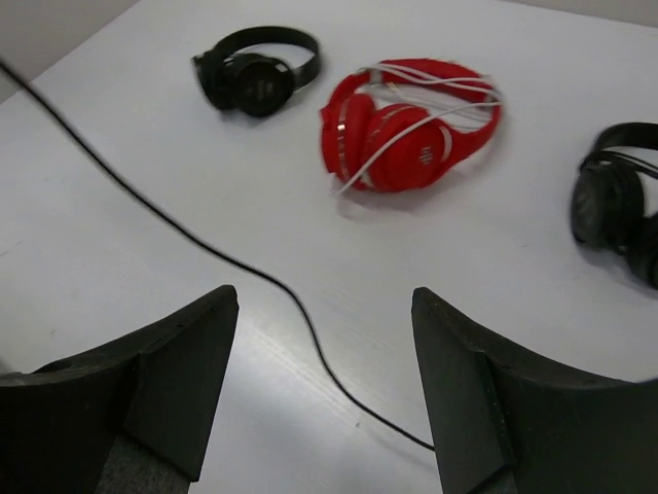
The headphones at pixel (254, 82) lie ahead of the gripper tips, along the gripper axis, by 351 millimeters.
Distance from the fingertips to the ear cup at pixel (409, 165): 237 millimeters.
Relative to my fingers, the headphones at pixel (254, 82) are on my left.
